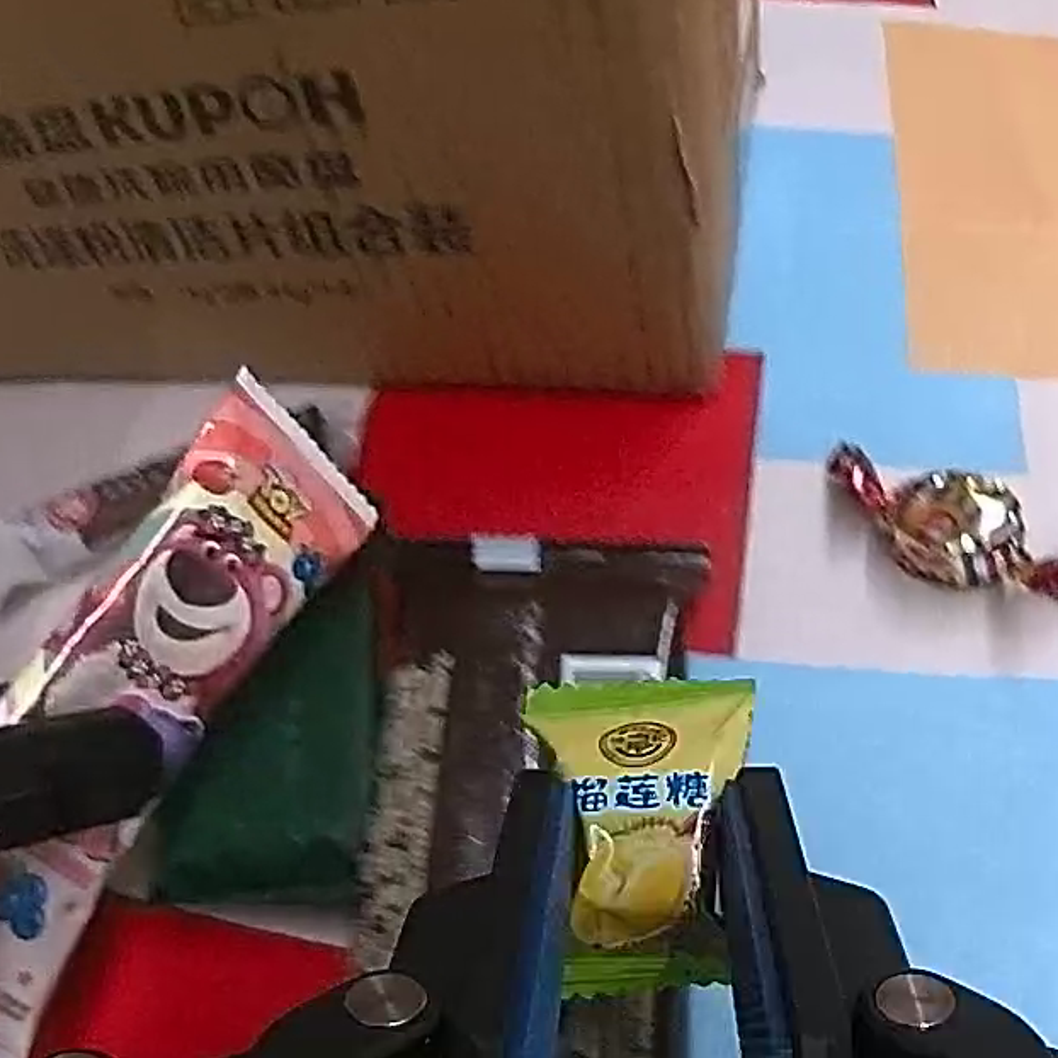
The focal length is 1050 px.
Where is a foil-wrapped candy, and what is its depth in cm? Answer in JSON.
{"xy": [963, 523], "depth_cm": 19.6}
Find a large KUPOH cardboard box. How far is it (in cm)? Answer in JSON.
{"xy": [325, 97], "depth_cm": 17.8}
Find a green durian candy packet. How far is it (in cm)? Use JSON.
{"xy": [640, 812], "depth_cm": 11.4}
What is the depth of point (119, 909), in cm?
17.4
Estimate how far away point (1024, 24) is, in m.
0.346
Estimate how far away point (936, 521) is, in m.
0.197
